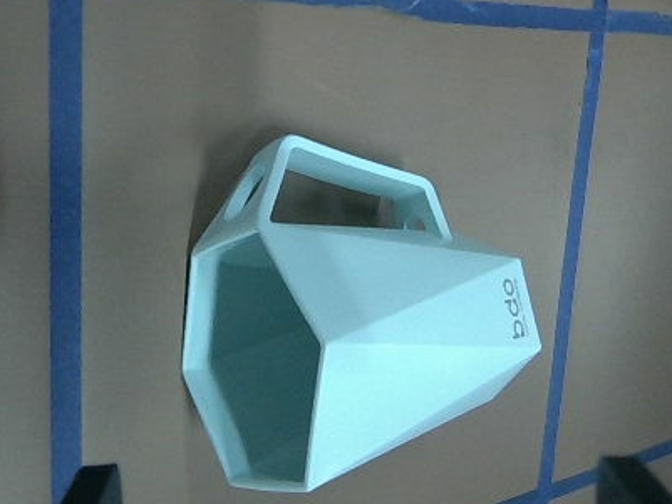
1. Find the distance between the surface at (87, 481) and the camera.
about 0.137 m
2. Can you tell how far the surface at (284, 429) is from the camera?
about 0.264 m
3. How far off is the surface at (118, 180) from whoever took this picture?
about 0.243 m
4. What's the spatial distance between the surface at (413, 390) and the surface at (118, 180)?
about 0.112 m
5. Any idea how far the surface at (37, 263) is from the surface at (284, 429)?
about 0.097 m
6. Is it the surface at (418, 124) or the surface at (413, 390) that's farther from the camera?
the surface at (418, 124)
7. Is the surface at (349, 153) nearer to the point the photo was taken from than the surface at (37, 263)?
no
